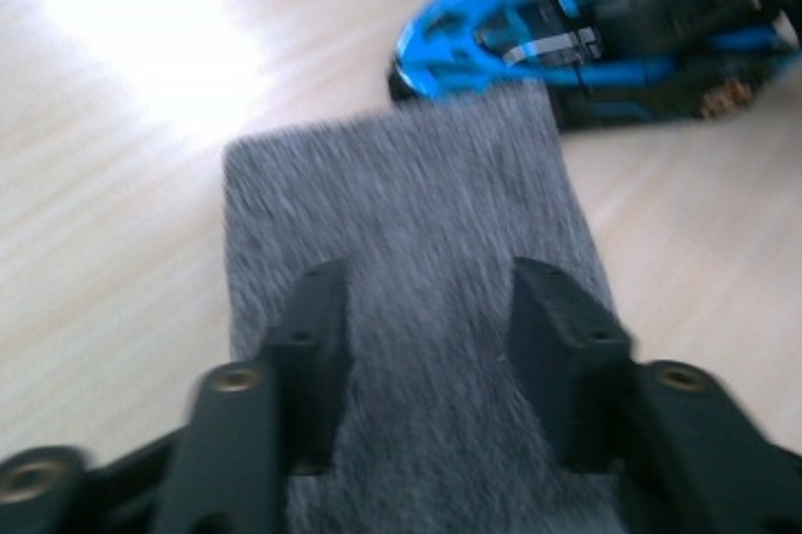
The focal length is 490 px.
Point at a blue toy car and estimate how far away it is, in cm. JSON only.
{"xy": [635, 61], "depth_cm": 16.9}
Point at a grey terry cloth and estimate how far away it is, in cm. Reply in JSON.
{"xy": [421, 191], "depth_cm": 14.4}
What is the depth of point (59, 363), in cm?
14.1
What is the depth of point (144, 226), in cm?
16.5
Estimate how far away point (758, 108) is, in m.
0.193
